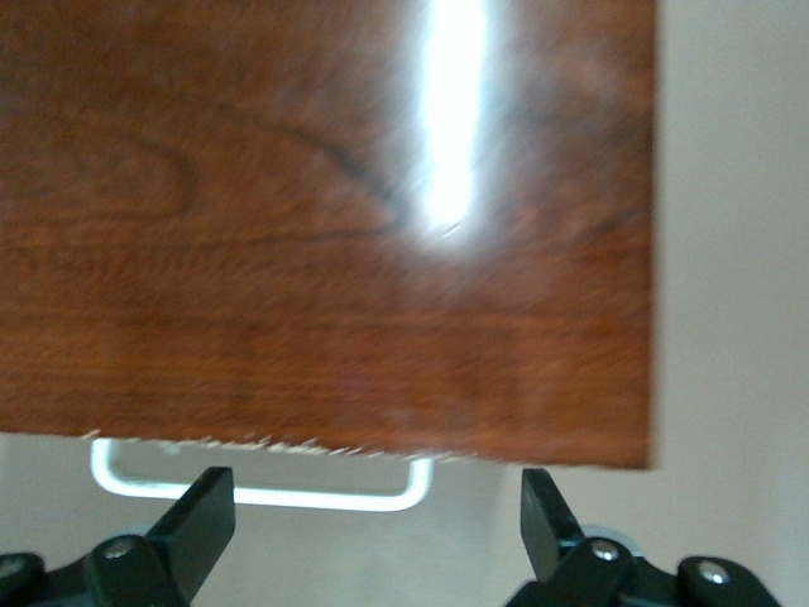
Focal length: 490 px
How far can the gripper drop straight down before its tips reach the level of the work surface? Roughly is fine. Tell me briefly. The drop is 3cm.
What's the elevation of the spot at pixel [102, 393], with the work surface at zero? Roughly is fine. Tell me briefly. Its height is 0cm.
